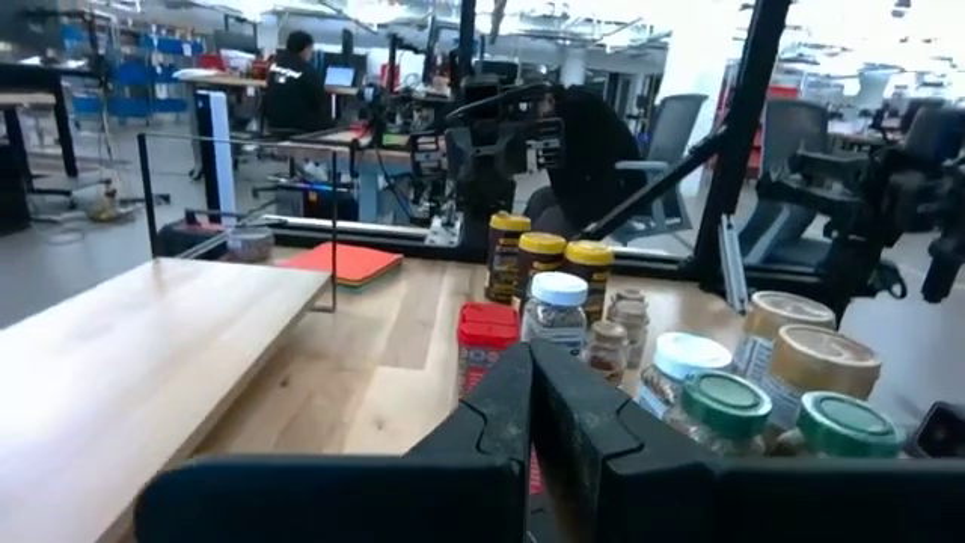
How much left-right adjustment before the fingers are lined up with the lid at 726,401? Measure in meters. 0.115 meters to the right.
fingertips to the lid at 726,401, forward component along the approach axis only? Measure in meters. About 0.121 meters.
